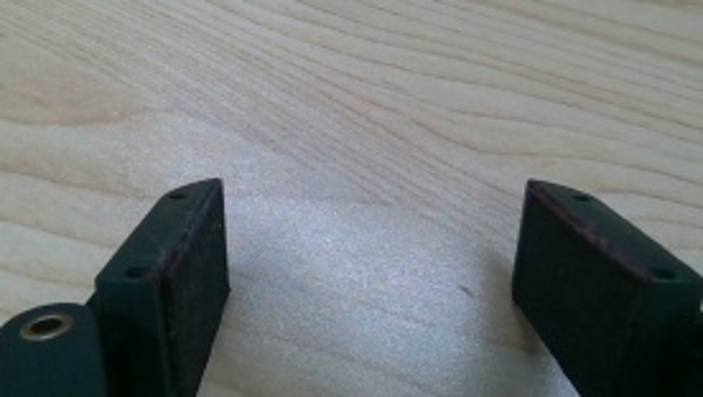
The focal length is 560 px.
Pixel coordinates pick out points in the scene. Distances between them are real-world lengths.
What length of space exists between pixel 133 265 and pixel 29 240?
0.064m

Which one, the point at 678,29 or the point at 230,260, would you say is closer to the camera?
the point at 230,260

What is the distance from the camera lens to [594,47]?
15.2cm

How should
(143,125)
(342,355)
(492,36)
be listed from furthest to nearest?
1. (492,36)
2. (143,125)
3. (342,355)

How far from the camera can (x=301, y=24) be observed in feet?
0.491

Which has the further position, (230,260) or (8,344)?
(230,260)

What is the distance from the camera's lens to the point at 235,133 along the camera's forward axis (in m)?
0.132

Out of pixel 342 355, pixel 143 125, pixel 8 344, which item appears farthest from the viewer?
pixel 143 125

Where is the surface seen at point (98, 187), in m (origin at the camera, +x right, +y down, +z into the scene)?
(-0.058, -0.003, 0.123)

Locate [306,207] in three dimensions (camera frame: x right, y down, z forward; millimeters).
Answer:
(-10, 2, 124)

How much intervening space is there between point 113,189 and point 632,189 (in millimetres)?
120

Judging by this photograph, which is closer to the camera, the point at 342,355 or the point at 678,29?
the point at 342,355

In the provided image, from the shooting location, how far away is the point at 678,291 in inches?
2.65

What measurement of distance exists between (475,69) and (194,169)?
76 millimetres

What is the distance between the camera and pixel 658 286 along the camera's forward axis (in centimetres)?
6.7

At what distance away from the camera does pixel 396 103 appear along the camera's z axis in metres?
0.139

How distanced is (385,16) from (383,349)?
9.1cm

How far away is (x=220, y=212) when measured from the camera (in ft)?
0.307

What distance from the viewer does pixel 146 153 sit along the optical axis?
0.420ft

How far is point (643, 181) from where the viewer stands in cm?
13.3

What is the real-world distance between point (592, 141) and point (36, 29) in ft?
0.479

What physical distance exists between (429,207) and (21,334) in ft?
0.282

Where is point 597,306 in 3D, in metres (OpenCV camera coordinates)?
(0.033, 0.015, 0.076)
